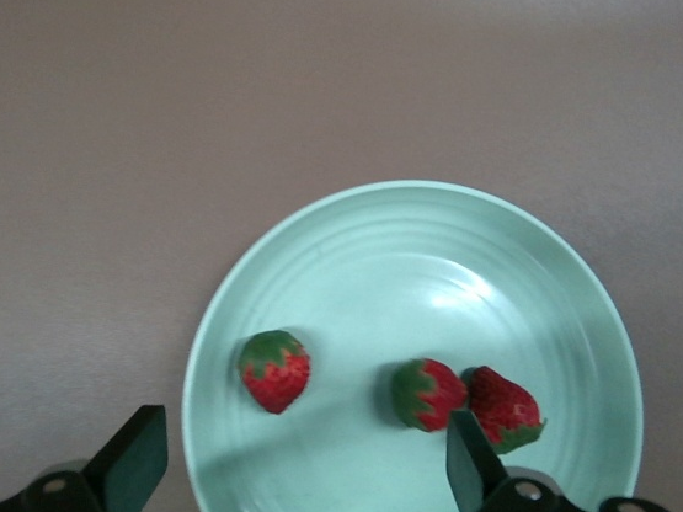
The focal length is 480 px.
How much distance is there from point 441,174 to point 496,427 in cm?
12.3

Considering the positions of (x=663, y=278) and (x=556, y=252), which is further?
(x=663, y=278)

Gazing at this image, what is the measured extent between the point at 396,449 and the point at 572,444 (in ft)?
0.27

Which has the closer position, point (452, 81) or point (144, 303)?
point (144, 303)

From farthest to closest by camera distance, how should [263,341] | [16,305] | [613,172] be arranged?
[613,172] → [16,305] → [263,341]

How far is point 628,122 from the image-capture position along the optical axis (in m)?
0.25

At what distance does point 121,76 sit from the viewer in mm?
241

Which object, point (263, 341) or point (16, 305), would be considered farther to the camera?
point (16, 305)

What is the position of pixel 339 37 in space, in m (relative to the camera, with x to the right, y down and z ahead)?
(-0.001, -0.115, 0.250)

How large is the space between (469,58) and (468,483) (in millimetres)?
211

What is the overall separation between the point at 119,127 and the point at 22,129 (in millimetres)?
48

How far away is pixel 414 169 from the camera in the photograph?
24.3 cm

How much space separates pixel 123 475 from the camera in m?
0.12

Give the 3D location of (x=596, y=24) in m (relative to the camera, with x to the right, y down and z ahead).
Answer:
(0.139, -0.126, 0.259)

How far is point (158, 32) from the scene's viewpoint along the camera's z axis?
0.24m

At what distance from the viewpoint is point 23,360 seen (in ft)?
0.73

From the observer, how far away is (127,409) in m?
0.22

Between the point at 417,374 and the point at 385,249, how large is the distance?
0.198ft

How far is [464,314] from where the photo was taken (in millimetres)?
230

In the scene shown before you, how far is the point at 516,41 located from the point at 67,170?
242 millimetres

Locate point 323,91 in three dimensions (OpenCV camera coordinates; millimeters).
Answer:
(-10, -85, 246)

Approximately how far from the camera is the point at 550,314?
0.23 m

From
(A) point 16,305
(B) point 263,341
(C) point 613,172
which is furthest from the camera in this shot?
(C) point 613,172
